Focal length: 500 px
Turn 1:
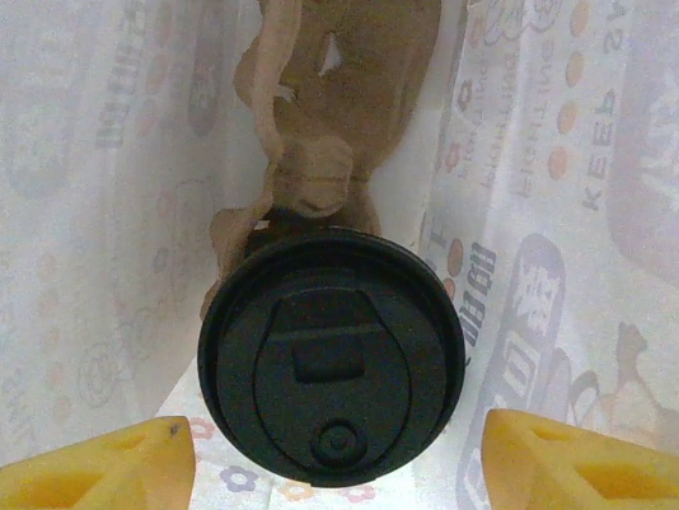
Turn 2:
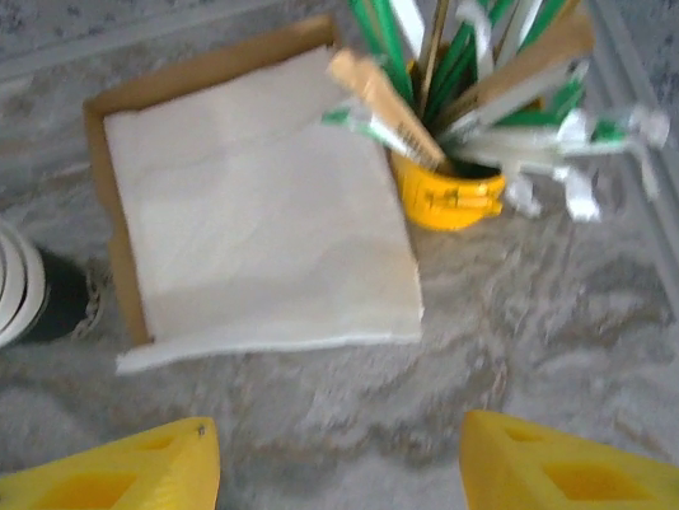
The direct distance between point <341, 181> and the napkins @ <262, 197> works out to 67mm.
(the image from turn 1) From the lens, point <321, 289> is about 143mm away.
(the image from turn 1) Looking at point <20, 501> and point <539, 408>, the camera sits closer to point <20, 501>.
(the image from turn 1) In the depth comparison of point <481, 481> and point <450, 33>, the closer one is point <481, 481>.
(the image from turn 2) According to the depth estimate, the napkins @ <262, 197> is 393mm from the camera.
